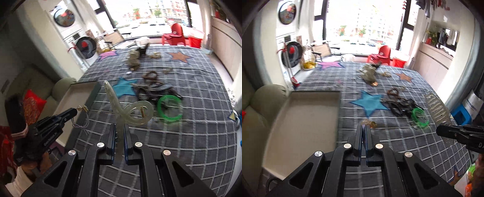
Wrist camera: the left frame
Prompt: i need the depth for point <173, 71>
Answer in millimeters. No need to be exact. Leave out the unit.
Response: 307

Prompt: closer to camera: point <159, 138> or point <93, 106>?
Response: point <159, 138>

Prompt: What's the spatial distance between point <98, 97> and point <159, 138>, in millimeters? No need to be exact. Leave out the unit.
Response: 268

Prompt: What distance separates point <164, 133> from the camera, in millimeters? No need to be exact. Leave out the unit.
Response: 204

